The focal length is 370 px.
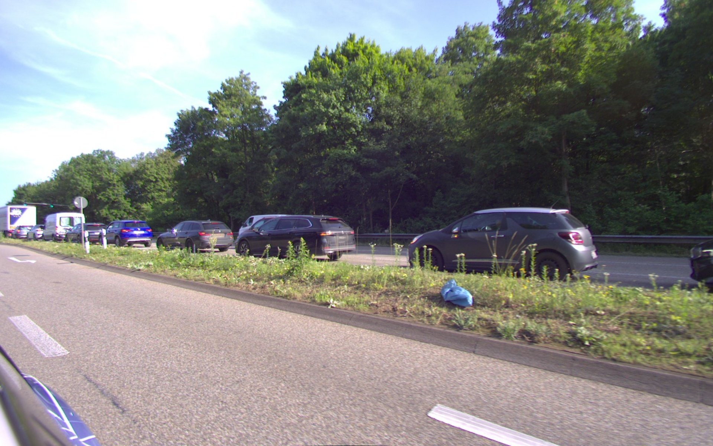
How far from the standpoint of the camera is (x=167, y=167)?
220 ft

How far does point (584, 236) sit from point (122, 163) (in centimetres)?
8215

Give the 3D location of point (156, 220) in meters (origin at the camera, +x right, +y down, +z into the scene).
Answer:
(-25.41, -0.18, 48.30)

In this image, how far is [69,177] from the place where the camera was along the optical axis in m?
67.0

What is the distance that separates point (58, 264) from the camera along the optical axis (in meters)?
16.3

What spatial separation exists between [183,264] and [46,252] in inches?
640

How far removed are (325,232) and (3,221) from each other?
54.0m

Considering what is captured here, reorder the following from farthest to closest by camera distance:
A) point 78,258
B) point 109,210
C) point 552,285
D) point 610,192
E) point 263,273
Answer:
point 109,210 → point 610,192 → point 78,258 → point 263,273 → point 552,285

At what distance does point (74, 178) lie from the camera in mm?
65512

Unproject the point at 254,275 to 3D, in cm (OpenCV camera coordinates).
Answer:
(-238, 128, 911)

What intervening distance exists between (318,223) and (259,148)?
3377 cm

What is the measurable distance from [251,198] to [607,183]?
30259 millimetres

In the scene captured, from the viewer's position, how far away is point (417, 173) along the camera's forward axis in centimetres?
2793

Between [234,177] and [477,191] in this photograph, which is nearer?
[477,191]

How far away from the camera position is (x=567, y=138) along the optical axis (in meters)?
18.2

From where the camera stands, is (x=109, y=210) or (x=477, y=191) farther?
(x=109, y=210)

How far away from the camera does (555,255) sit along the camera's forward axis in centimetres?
677

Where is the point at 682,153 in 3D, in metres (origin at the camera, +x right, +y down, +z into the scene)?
(18.90, -3.78, 21.12)

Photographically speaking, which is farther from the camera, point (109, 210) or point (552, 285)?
point (109, 210)

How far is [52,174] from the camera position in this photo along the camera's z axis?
7964 cm

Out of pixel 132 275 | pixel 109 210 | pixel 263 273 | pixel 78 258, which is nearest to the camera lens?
pixel 263 273

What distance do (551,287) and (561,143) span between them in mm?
16230

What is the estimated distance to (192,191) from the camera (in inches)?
1589
